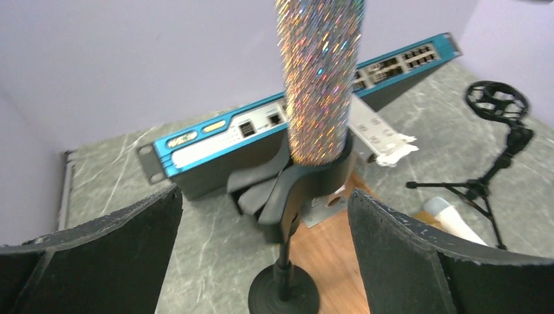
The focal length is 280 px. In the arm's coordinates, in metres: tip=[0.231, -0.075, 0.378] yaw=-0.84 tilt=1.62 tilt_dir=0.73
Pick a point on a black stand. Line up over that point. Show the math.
Black stand: pixel (270, 189)
Where the gripper would land: (267, 223)
Offset right in the image ≈ 0.001 m
Offset up in the image ≈ 0.028 m
Image right, in the arm's axes = (cos(yaw), sin(yaw)) = (cos(-0.84), sin(-0.84)) = (0.667, -0.745)
Image up, in the arm's axes = (-sin(yaw), cos(yaw)) = (0.745, 0.667)
Move = offset right * image right + offset up * image up = 0.001 * (0.667, -0.745) + 0.028 * (0.745, 0.667) = (0.022, 0.018) m
Goal = tip + move = (0.231, -0.075) + (0.022, 0.018) = (0.253, -0.057) m
Length of the move = sqrt(0.022^2 + 0.018^2) = 0.028 m
Lined up to begin with (within 0.02 m)? 0.028 >= 0.02, so no
